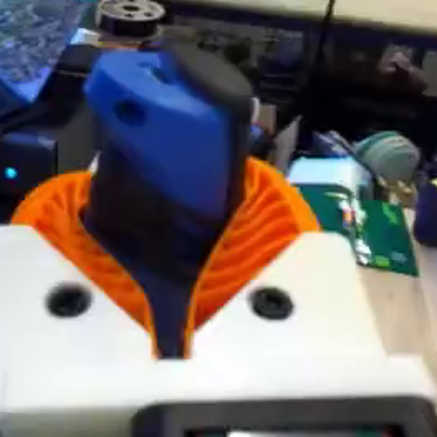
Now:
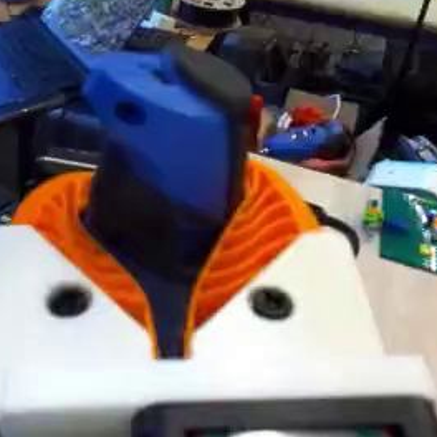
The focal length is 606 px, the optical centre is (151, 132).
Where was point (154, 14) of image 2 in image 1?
[79, 30]
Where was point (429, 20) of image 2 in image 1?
[336, 14]
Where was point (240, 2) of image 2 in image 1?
[160, 11]
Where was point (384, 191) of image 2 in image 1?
[301, 188]
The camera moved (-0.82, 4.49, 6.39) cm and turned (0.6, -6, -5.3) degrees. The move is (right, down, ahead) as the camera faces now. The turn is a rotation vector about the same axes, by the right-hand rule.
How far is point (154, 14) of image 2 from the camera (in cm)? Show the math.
In image 1: (79, 30)
Lens distortion: small
Without the rotation = (79, 30) rotated by (-0.6, 6, 5.3) degrees = (152, 34)
Parallax in y = 34 − 14 = 20 px
Pixels from centre = 34 − 132 = -98 px
Depth = (focal length × move down − pixels from centre × move ahead) ÷ parallax = (606 × 4.49 − (-98) × 6.39) ÷ 20 = (2720.94 − (-626.22)) ÷ 20 = 3347.16 ÷ 20 = 167.4 cm
